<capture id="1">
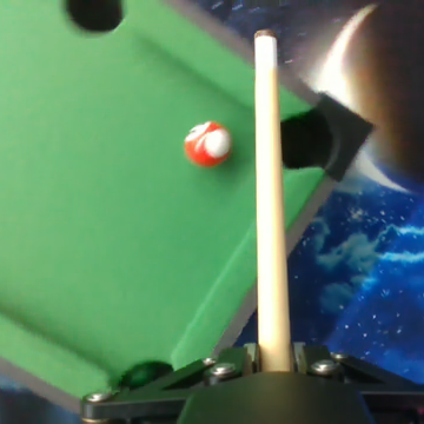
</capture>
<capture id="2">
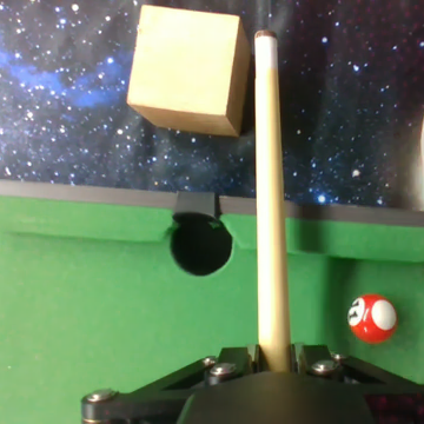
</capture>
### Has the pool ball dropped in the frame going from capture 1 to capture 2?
yes

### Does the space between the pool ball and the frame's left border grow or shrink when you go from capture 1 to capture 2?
grow

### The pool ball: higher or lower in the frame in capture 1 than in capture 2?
higher

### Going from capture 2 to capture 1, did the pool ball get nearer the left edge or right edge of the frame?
left edge

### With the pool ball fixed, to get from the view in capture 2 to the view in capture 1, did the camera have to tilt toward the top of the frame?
no

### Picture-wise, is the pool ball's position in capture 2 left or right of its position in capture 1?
right

